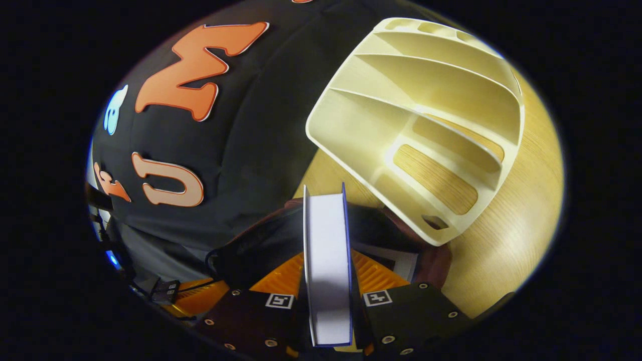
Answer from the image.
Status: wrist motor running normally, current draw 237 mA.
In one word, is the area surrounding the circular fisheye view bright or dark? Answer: Dark
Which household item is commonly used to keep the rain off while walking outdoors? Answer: An umbrella
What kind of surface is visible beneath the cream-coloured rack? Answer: A light wooden surface
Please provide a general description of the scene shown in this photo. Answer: A gripper with orange and black parts holds a book upright, with the edges of its pages facing the camera. A cream-coloured rack with several compartments rests on a wooden surface to the right. To the left is a black fabric item bearing large orange letters.
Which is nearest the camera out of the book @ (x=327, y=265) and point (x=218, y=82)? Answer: Looks like the book @ (x=327, y=265).
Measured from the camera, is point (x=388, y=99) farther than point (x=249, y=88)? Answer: No.
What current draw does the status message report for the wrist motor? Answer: 237 mA
